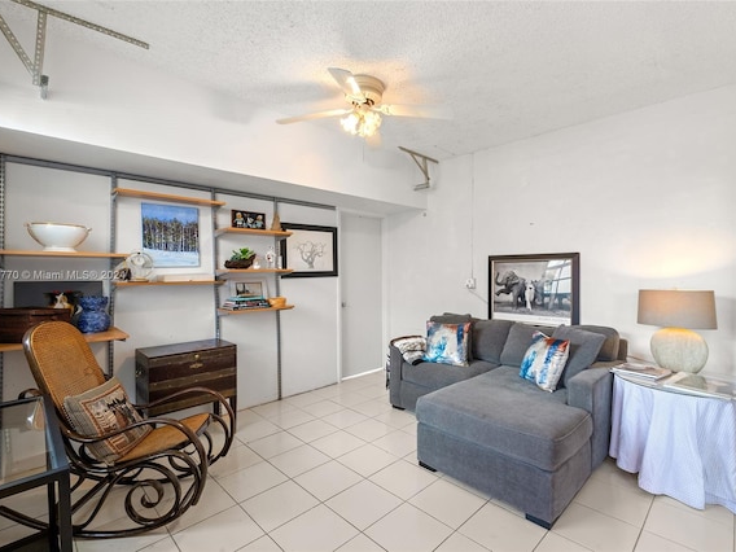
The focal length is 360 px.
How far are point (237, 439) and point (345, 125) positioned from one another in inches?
103

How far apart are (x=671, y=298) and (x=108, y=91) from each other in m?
4.08

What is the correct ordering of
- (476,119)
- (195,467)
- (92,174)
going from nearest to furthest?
(195,467), (92,174), (476,119)

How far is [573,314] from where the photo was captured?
3.43 meters

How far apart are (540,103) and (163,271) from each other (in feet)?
11.5

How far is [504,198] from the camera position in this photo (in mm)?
3981

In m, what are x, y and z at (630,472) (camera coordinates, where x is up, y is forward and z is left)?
(-1.30, 2.38, -1.74)

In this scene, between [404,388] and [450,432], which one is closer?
[450,432]

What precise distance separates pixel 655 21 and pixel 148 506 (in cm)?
394

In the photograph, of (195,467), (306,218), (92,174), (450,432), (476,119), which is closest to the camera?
(195,467)

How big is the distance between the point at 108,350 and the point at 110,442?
1.17 metres

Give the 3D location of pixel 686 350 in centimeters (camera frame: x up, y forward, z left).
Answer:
(-53, 253, -226)

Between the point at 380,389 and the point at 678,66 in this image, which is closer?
the point at 678,66

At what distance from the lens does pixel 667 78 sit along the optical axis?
2609 mm

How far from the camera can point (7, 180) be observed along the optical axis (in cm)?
251

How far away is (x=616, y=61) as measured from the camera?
2409mm

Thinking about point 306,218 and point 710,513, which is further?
point 306,218

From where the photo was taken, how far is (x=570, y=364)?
2701mm

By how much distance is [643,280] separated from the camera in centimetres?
305

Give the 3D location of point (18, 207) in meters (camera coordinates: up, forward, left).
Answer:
(0.47, 2.55, 2.41)

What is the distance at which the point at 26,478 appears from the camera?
3.72 ft

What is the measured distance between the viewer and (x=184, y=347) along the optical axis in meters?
3.12

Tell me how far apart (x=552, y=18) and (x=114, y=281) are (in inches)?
134
